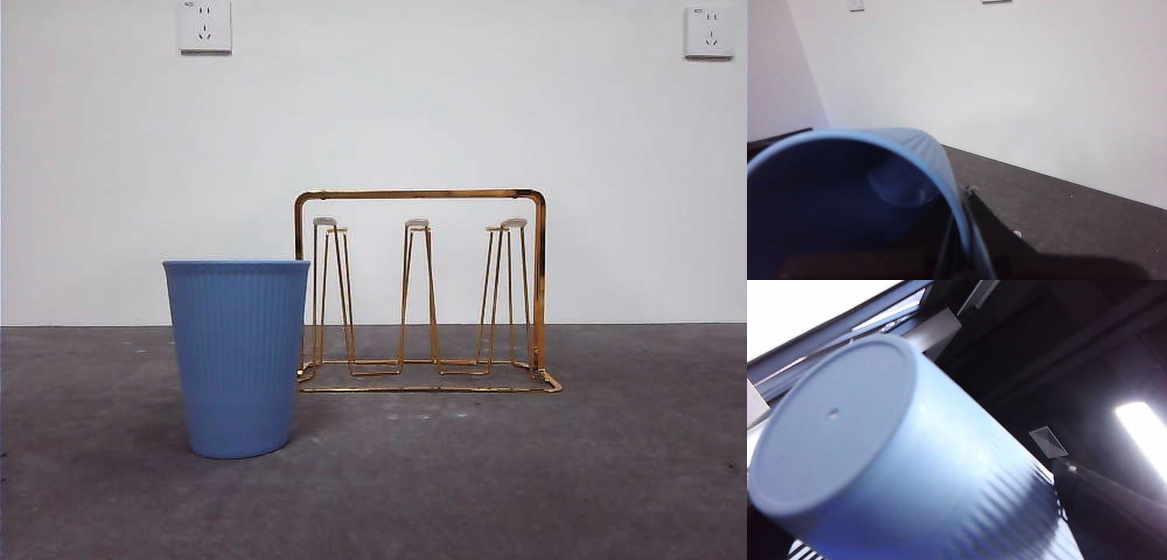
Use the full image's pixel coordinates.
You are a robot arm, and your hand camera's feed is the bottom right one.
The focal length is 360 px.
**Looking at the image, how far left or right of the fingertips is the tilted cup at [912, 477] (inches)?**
0.2 in to the left

